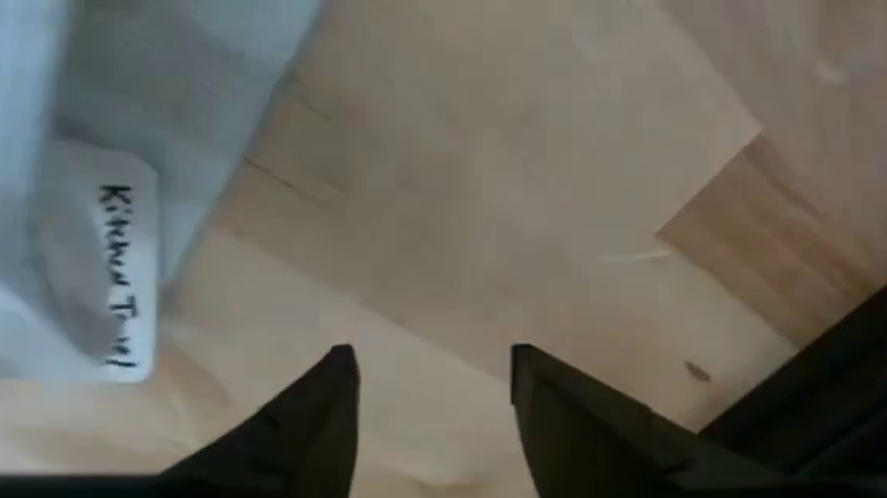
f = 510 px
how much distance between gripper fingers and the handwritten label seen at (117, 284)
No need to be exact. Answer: 7 centimetres.
